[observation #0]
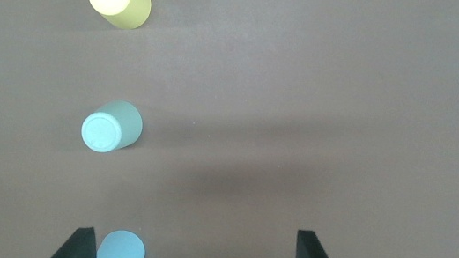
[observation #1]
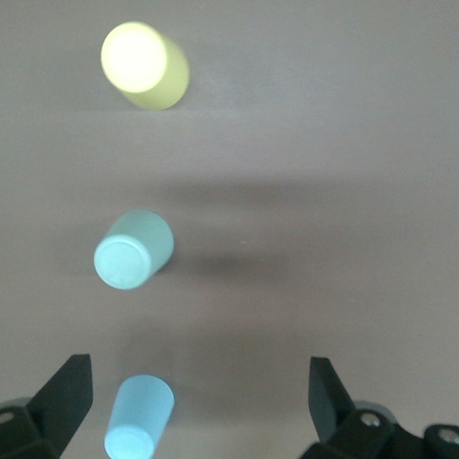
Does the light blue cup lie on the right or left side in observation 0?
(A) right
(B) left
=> B
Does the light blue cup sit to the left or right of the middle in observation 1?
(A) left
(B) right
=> A
